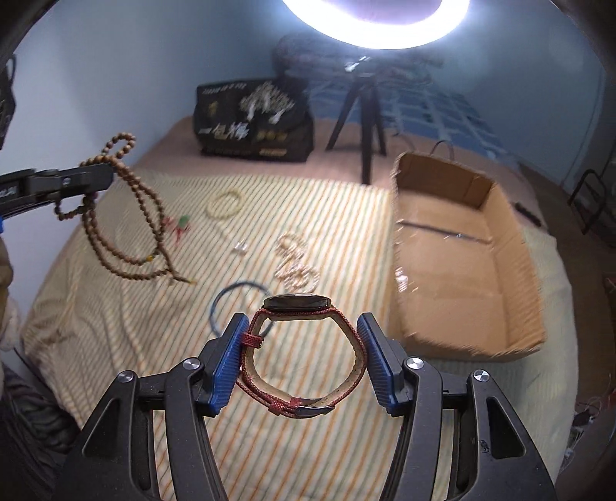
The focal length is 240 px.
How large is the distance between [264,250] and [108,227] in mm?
315

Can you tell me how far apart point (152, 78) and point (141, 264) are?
53.1 centimetres

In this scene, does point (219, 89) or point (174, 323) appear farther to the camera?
point (219, 89)

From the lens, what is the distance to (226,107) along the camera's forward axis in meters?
0.354

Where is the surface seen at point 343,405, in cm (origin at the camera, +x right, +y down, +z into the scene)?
(3.5, 12.9, 17.5)

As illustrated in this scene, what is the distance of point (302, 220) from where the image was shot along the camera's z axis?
30.2 centimetres

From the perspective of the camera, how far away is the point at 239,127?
36.7 cm

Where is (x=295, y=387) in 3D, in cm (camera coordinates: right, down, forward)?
(-0.7, 11.6, 18.8)

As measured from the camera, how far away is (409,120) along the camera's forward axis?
55.2cm

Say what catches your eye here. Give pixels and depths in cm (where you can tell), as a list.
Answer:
- cloth (270, 443): 15.6 cm
- pale bead bracelet (223, 204)
- blue ring bracelet (231, 305)
- black box (254, 120): 35.5 cm
- open cardboard box (462, 270): 23.8 cm
- red strap (304, 347): 20.9 cm

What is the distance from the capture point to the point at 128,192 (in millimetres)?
376

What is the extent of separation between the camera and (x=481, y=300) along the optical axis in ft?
0.698

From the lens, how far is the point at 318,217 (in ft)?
0.998

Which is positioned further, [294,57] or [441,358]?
[294,57]

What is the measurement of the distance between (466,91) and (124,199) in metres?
1.756

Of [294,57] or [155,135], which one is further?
[294,57]

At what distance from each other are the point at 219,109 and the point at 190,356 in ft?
1.327

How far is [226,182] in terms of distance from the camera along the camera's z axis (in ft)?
1.185
